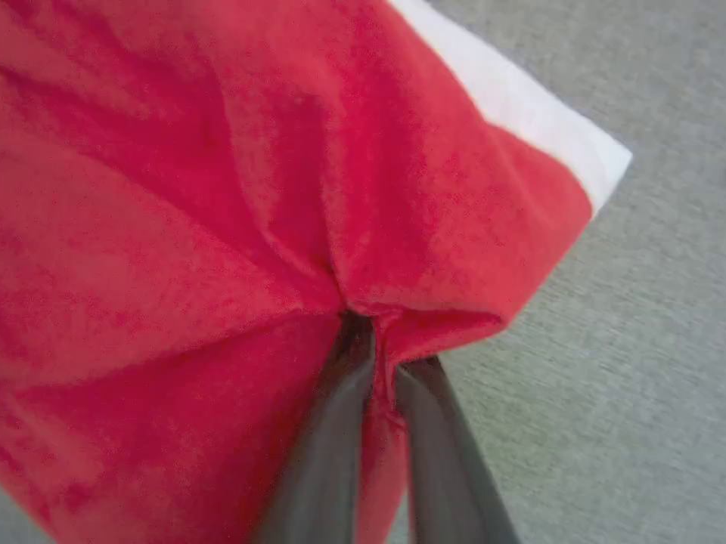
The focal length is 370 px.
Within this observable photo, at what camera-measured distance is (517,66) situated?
103 millimetres

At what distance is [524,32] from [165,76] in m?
0.100

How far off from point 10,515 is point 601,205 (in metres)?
0.206

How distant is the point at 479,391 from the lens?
10.6cm

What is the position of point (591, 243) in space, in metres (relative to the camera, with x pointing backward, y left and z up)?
(-0.105, -0.065, 0.008)

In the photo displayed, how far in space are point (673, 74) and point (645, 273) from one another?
0.194 ft

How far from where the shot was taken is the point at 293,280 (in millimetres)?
100

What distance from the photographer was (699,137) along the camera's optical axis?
105 millimetres

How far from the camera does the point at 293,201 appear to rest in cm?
9.8

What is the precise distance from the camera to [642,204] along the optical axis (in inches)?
4.13

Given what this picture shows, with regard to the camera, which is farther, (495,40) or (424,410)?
(495,40)

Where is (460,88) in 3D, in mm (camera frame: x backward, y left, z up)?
(-99, -26, 49)

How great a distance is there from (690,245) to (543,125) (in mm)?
56

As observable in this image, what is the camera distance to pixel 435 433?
66mm

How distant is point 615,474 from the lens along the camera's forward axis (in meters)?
0.108

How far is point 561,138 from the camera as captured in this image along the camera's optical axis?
10.3 cm

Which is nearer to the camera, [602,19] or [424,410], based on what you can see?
[424,410]

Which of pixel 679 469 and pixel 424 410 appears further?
pixel 679 469

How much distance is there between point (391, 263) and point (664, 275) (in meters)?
0.080

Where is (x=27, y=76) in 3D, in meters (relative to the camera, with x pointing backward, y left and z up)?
(-0.100, 0.093, 0.054)
